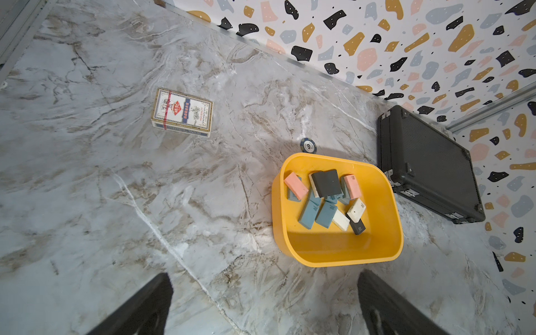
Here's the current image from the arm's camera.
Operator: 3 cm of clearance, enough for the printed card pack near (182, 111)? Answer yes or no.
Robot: no
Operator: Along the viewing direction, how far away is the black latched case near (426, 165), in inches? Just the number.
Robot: 17.6
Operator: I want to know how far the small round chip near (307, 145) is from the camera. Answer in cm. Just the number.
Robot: 40.6
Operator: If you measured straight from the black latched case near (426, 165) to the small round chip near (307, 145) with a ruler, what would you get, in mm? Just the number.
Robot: 296
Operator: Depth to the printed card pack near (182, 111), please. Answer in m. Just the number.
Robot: 0.306
